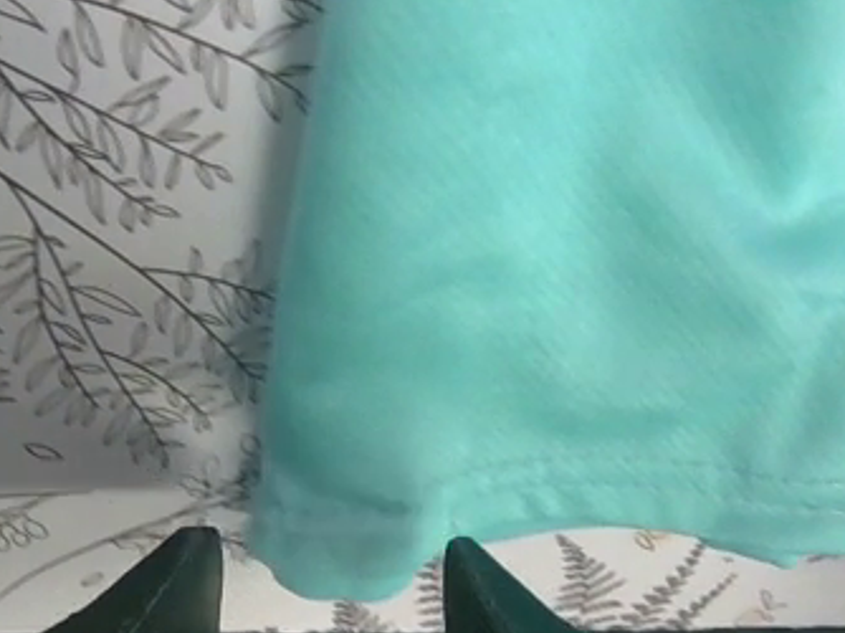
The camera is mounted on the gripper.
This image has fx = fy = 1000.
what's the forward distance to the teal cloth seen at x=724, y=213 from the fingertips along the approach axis Looks like 1.2in.
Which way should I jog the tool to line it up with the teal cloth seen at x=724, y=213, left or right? Right for the teal cloth seen at x=724, y=213.
